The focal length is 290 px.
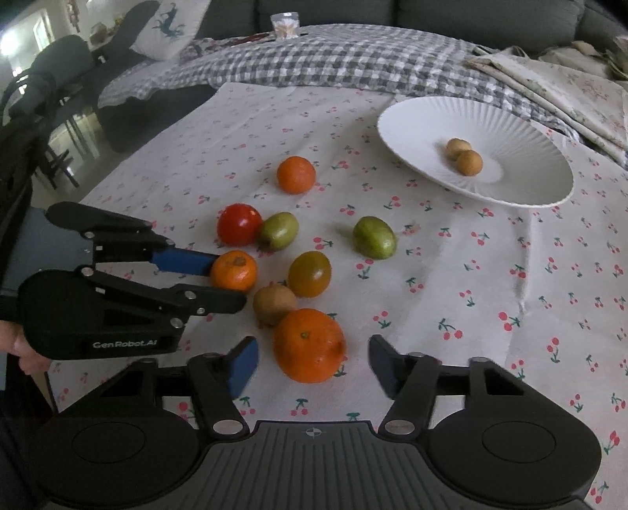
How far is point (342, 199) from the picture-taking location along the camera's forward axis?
10.44 inches

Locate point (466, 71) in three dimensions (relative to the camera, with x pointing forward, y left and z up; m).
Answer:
(0.348, -0.247, 0.325)

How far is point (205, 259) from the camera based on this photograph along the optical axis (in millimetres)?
206

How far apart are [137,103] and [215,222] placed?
0.90m

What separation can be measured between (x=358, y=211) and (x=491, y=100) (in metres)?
0.31

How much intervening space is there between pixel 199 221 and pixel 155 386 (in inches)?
9.20

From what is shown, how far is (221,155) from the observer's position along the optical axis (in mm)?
353

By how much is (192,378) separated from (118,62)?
171.4cm

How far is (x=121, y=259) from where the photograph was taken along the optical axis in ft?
0.56

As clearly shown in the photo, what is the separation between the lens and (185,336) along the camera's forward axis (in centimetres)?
19.8

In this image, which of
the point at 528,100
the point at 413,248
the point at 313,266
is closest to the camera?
the point at 313,266

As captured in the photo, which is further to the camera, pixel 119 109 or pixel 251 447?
pixel 119 109

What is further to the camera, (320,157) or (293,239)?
(320,157)

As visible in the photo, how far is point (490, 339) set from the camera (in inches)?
6.44

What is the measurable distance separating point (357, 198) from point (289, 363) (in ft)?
0.56

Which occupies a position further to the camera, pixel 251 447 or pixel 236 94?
pixel 236 94

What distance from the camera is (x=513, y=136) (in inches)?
10.36

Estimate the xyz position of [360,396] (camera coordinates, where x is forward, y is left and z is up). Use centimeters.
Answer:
(15.9, -2.6, -7.3)

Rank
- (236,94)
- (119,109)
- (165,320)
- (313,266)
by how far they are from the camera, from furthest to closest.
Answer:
1. (119,109)
2. (236,94)
3. (313,266)
4. (165,320)

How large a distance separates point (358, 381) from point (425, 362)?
8.7 cm

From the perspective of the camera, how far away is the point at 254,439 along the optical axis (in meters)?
0.05

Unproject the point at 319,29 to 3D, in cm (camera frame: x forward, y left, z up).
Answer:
(68.1, -1.4, 75.2)

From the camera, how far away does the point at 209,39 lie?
840 millimetres
